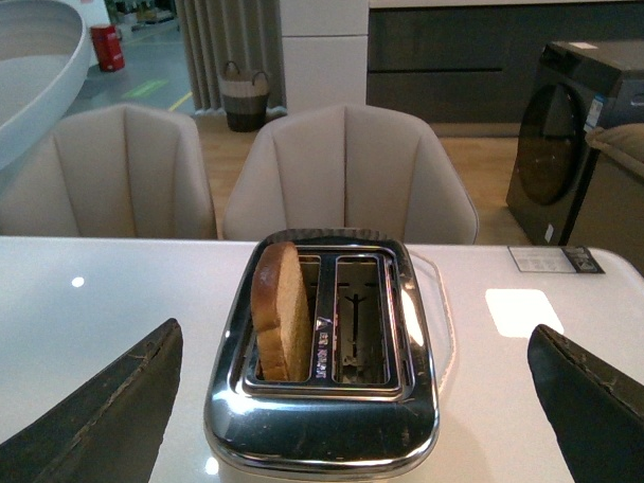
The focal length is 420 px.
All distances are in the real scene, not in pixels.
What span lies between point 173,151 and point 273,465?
31.71 inches

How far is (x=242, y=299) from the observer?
0.354 m

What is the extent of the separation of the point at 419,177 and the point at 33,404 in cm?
73.5

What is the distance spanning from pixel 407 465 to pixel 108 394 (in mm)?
214

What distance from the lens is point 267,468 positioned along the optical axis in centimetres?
23.9

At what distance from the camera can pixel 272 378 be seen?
302mm

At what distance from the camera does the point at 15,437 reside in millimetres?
64

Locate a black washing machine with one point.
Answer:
(585, 122)

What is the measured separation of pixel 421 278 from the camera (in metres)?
0.678

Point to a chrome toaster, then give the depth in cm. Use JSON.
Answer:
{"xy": [325, 429], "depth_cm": 25.2}

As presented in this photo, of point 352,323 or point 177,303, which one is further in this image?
point 177,303

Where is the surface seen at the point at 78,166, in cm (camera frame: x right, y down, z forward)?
(-55.3, -17.0, 94.9)

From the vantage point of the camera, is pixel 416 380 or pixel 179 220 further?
pixel 179 220

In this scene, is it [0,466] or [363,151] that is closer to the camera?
[0,466]

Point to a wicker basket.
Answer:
(244, 94)

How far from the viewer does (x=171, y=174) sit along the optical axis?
0.925 m

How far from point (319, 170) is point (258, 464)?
710 millimetres

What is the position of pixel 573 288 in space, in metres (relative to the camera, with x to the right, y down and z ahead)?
(0.391, 0.073, 0.652)

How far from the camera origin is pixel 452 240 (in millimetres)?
842

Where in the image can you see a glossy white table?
(45, 290)

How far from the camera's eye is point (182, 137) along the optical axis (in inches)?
35.66
